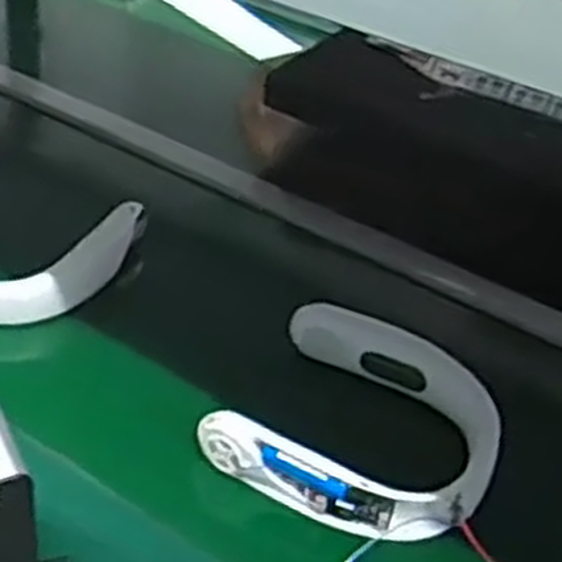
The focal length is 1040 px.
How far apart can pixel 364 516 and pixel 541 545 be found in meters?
0.551

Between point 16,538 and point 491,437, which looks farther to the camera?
point 491,437

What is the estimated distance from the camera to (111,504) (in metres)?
0.725

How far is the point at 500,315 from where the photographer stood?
1.334 meters

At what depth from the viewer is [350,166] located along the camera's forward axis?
1565 millimetres

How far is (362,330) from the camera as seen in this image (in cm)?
92.3

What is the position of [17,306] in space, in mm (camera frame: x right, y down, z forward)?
(-236, 23, 917)

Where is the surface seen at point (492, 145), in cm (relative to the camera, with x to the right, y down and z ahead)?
(28.0, -18.0, 142.8)

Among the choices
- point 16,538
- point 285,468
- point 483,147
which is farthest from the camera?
point 483,147

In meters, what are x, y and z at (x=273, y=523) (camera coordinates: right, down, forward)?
(-0.006, 0.195, 0.838)

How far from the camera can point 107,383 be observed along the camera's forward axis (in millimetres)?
926

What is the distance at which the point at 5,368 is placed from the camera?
0.948 m

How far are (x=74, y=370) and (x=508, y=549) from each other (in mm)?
630

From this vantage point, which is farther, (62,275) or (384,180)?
(384,180)

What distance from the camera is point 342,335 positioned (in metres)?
0.928

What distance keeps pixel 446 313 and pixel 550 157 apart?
239 mm

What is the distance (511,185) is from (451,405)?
24.05 inches

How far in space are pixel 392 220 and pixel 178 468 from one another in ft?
2.407

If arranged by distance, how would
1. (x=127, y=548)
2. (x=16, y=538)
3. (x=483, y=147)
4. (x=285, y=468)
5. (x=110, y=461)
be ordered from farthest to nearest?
(x=483, y=147), (x=110, y=461), (x=285, y=468), (x=127, y=548), (x=16, y=538)

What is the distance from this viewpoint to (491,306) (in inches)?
52.81

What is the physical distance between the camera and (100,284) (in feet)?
3.219

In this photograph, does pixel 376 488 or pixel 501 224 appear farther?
pixel 501 224

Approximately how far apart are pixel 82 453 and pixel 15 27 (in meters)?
1.353
